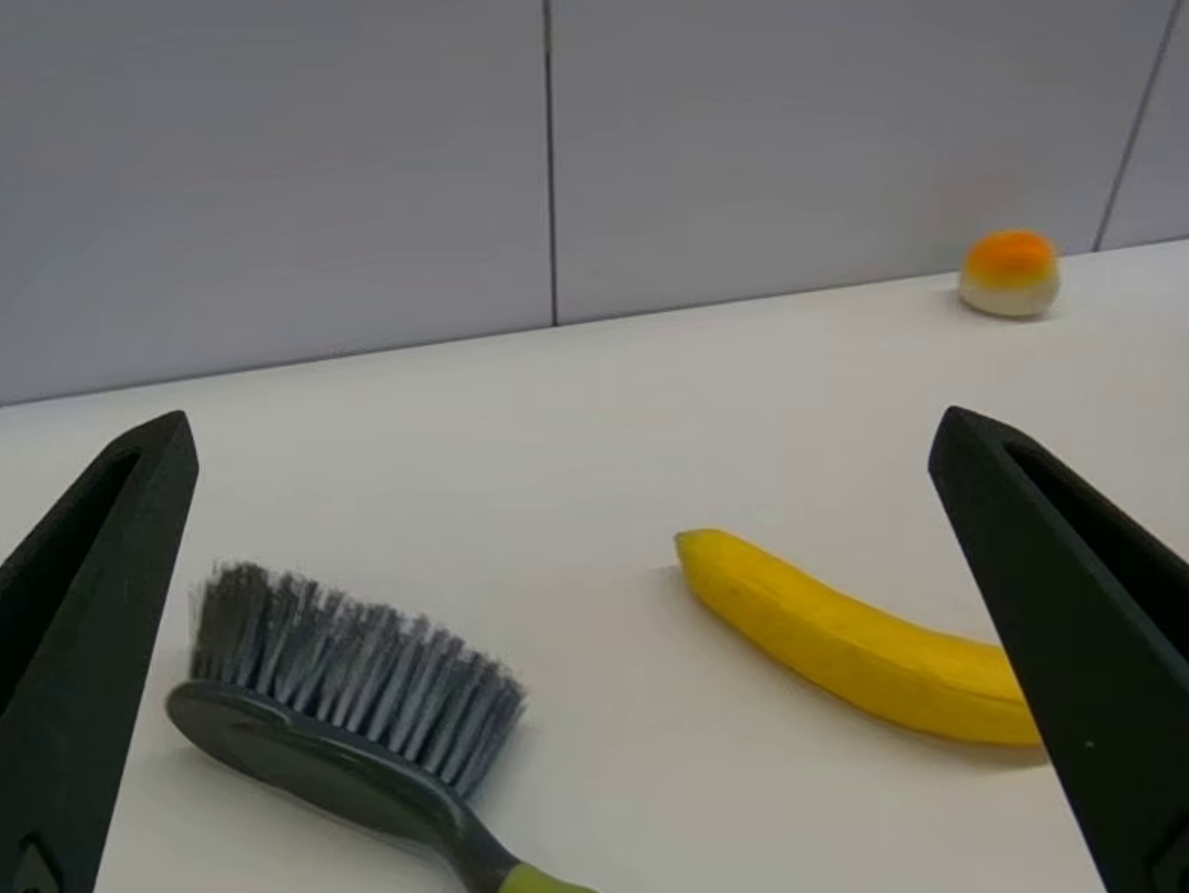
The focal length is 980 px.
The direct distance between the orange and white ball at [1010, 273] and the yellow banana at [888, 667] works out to 366 millimeters.
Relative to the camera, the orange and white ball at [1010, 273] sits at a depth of 629 millimeters.
